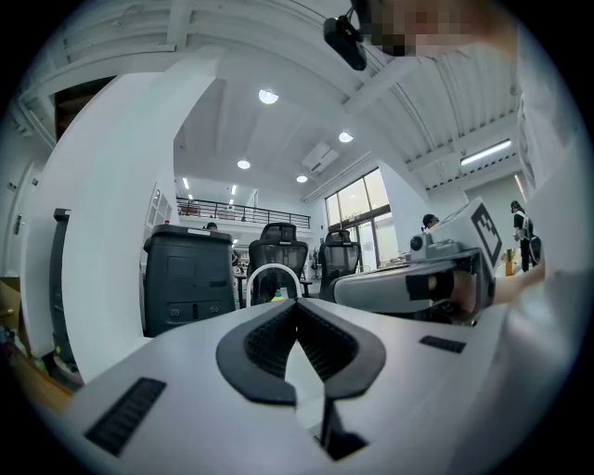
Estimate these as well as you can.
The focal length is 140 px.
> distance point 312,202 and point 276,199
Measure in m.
~2.12 m
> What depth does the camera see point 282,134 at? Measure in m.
~4.22 m
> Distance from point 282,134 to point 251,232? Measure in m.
~4.04 m
